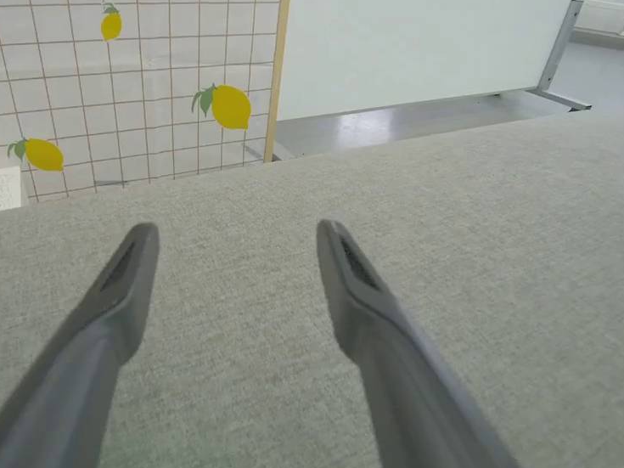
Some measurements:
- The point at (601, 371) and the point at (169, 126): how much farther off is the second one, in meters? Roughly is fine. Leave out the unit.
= 0.54
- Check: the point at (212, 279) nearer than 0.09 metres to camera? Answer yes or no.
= no
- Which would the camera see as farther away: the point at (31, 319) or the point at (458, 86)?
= point at (458, 86)
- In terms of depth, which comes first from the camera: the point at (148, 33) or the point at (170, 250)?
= point at (170, 250)
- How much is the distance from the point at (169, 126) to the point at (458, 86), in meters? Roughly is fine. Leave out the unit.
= 0.95
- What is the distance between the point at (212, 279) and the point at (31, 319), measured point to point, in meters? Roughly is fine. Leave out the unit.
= 0.07
